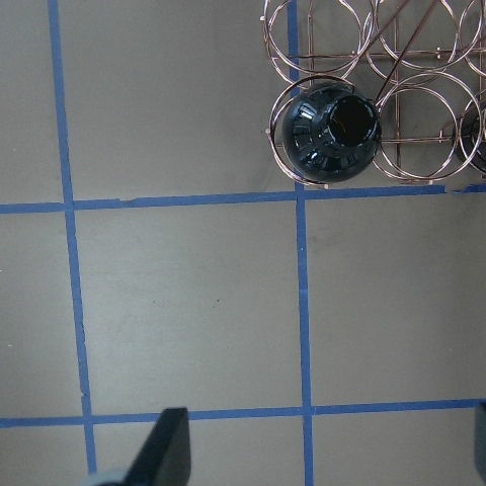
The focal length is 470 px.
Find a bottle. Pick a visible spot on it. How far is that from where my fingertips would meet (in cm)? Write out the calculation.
Where the fingertips would meet: at (329, 415), depth ≈ 16.0 cm
Bottle: at (330, 124), depth ≈ 23.7 cm
Forward = object depth - fingertip depth = 23.7 - 16.0 = 7.7 cm
Right of the fingertips ≈ 0.6 cm
Down from the fingertips ≈ -11.9 cm
Straight-line distance = sqrt(forward^2 + right^2 + down^2) = sqrt(7.7^2 + 0.6^2 + (-11.9)^2) = 14.2 cm
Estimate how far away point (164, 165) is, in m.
0.490
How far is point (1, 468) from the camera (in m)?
0.527
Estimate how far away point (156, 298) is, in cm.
50.6
